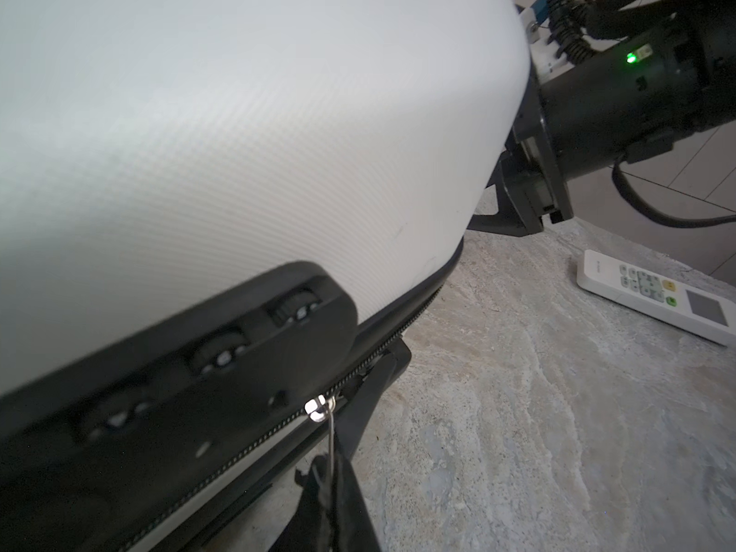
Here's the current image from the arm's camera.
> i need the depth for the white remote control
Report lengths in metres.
roughly 0.354m
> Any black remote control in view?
no
